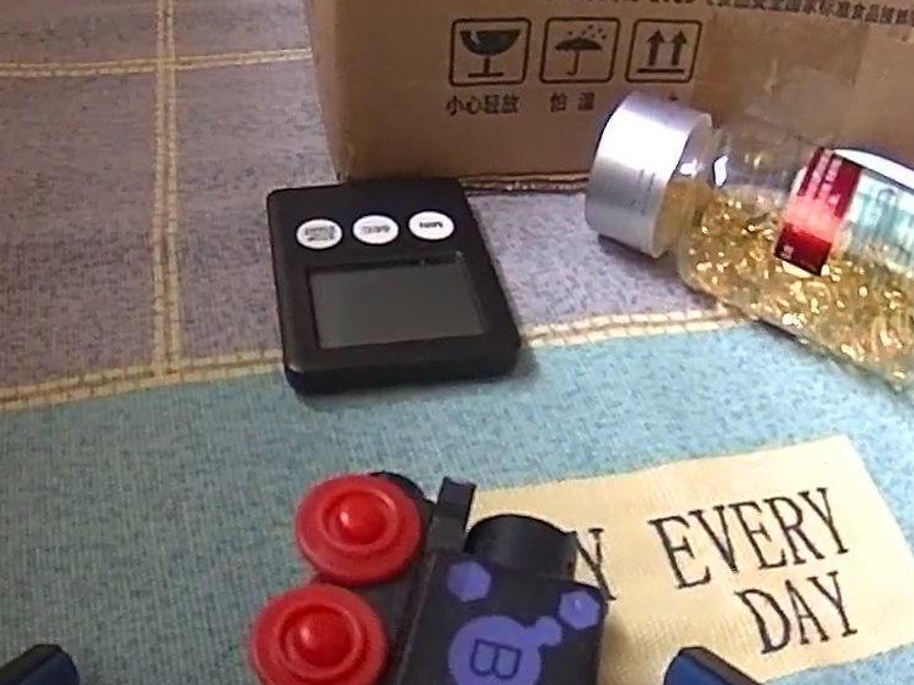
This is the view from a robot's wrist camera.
Is the black timer at [384, 273]'s width bigger than 0.03 m? Answer: Yes.
